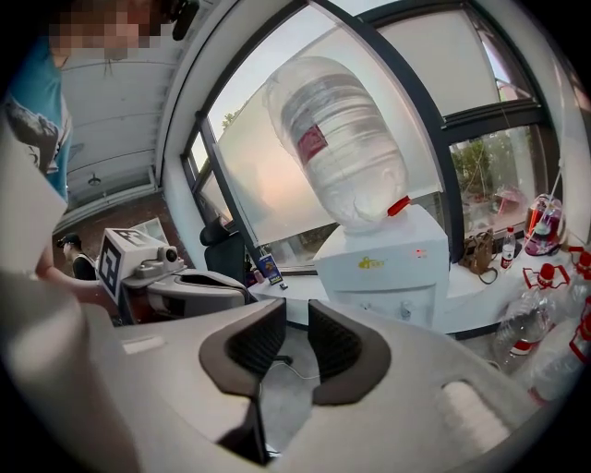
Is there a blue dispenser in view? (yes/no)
No.
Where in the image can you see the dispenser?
(382, 269)
